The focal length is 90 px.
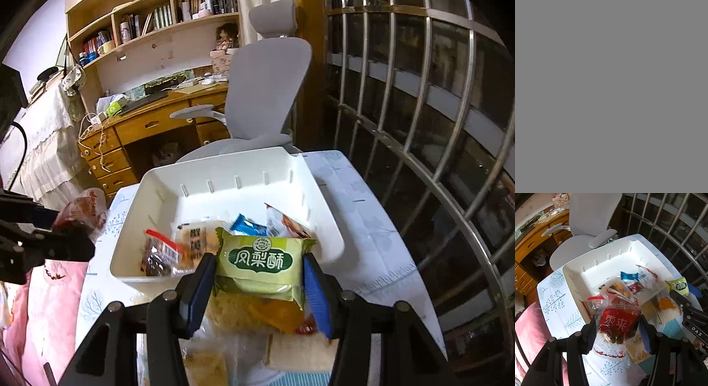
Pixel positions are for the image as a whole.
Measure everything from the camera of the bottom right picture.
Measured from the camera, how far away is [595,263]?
1.220 feet

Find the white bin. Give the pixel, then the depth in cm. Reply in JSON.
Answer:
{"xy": [573, 280], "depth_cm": 34.7}

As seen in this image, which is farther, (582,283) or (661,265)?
(582,283)

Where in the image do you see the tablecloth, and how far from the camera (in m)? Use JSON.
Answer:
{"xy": [558, 306], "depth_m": 0.319}

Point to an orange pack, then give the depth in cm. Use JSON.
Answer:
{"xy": [666, 304], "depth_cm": 23.7}

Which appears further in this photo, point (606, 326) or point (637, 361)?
point (637, 361)

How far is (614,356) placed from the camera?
99 millimetres

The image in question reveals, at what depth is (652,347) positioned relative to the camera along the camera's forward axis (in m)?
0.058

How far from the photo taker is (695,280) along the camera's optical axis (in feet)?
1.378

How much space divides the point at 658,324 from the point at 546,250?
1620mm

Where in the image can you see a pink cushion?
(521, 338)

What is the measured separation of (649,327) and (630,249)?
0.398 m

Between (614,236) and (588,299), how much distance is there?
1.655 ft

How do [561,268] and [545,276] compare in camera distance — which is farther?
[545,276]

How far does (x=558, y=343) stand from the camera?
6.4 cm

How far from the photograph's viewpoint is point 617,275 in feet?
1.209

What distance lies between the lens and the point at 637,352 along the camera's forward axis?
23.1cm

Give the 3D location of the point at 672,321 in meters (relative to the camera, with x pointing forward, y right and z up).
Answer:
(0.296, 0.249, -0.127)

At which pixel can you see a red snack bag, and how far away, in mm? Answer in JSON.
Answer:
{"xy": [619, 320], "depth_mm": 89}

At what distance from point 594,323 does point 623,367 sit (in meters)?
0.284

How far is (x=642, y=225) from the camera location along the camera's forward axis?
55.7cm

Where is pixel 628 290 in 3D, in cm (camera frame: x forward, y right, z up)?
(30.6, 5.8, -0.4)
